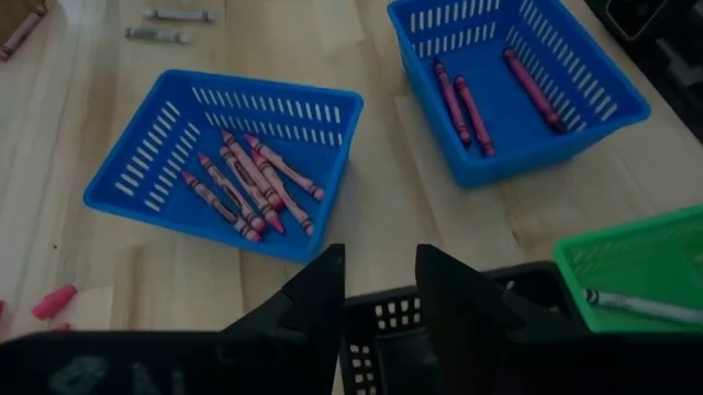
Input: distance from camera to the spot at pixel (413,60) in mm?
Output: The camera is 234 millimeters from the spot at pixel (413,60).
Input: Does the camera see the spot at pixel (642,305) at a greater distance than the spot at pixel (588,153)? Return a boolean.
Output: False
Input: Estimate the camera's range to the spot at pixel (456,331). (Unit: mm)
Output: Looks like 77 millimeters.
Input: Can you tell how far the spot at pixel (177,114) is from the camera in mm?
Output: I'd estimate 269 millimeters.
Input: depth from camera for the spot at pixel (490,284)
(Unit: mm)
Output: Approximately 77 millimeters.
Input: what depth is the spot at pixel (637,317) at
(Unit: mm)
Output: Roughly 204 millimeters from the viewpoint.
